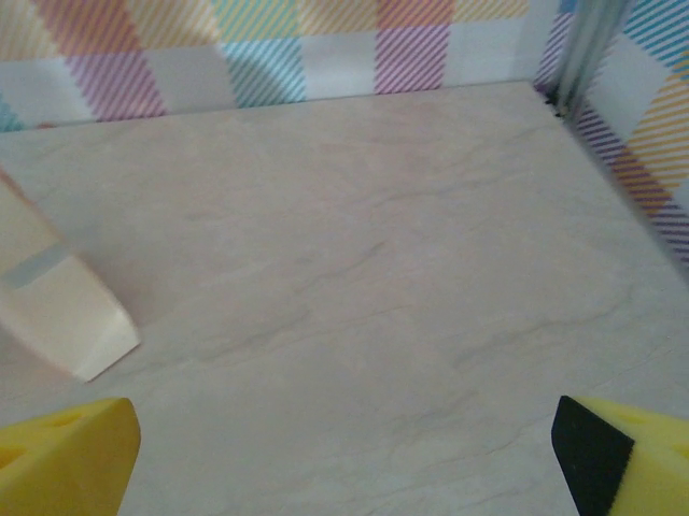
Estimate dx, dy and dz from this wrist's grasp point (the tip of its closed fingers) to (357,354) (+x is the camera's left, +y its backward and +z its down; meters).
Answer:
(-0.012, -0.225, 0.036)

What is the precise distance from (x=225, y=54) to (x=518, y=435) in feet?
1.56

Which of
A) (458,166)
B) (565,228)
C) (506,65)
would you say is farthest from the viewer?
(506,65)

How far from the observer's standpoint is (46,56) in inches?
18.03

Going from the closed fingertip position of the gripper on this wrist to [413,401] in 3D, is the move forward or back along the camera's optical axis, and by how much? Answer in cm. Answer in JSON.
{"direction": "forward", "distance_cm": 20.1}

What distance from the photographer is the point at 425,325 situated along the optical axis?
1.087 ft

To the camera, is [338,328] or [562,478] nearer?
[562,478]

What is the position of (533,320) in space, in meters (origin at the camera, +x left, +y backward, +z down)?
(-0.153, -0.331, 0.048)

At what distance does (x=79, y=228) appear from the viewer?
15.96 inches

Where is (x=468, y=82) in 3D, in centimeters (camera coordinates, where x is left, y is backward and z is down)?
(-16.8, -54.7, -23.1)

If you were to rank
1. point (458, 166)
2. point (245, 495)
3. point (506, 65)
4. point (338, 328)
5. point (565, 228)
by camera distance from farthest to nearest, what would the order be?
point (506, 65) → point (458, 166) → point (565, 228) → point (338, 328) → point (245, 495)

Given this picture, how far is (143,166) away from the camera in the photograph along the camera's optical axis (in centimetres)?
46.2

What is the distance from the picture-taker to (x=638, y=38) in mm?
454

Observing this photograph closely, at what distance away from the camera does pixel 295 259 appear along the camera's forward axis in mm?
375

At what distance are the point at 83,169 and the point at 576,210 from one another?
0.52m

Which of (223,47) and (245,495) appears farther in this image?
(223,47)

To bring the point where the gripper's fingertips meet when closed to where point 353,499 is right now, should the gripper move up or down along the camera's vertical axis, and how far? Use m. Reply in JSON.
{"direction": "down", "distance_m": 0.112}

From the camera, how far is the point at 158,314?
1.128ft

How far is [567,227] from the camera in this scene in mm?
391

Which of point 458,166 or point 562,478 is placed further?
point 458,166

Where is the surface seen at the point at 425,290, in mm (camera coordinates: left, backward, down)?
(-72, -352, 26)

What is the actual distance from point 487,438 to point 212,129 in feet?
1.41

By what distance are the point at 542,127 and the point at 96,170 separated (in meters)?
0.51

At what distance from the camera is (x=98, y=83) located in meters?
0.49

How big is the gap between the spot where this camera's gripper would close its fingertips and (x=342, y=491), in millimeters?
200

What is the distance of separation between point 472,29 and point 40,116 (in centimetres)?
53.0

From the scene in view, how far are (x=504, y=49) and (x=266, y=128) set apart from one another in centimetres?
31.0
